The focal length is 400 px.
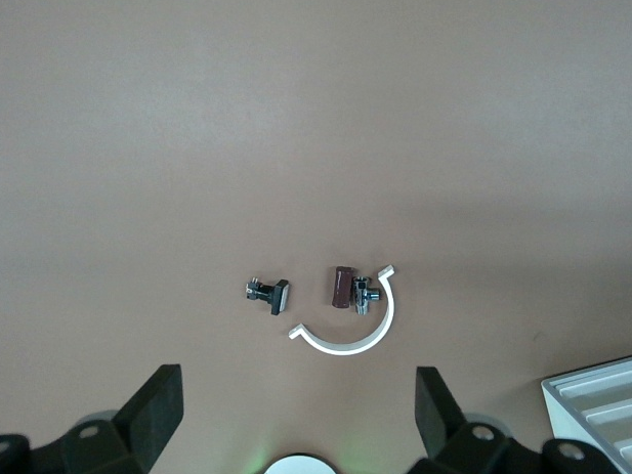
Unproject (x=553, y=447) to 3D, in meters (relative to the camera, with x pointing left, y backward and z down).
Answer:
(-0.060, -0.097, 0.053)

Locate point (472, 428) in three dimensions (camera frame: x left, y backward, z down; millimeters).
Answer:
(-43, -108, 53)

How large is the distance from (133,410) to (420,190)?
0.541 metres

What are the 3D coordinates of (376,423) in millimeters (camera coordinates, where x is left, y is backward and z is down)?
(-106, -687, 326)

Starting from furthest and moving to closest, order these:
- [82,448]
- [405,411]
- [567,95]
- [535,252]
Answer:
[405,411], [535,252], [567,95], [82,448]

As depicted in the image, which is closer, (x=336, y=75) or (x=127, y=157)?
(x=336, y=75)

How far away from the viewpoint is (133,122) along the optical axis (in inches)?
23.64

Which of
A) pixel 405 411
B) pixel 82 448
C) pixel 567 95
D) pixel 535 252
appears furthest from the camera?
pixel 405 411

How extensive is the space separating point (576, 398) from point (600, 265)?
215 millimetres

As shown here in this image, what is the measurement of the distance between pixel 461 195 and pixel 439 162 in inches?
2.38

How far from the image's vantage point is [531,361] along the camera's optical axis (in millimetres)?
649

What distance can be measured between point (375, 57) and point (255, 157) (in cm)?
22.5

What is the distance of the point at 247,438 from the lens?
0.706m

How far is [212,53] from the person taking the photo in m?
0.574

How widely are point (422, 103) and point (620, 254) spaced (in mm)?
390

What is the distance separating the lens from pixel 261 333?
662mm

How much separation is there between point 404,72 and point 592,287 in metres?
0.449

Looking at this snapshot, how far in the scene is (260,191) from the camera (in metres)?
0.613

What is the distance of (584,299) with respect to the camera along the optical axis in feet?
2.043

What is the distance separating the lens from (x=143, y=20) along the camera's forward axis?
570 millimetres

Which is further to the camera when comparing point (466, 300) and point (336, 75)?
point (466, 300)

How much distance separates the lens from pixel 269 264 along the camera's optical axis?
63.7cm

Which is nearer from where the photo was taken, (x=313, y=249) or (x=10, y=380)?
(x=313, y=249)
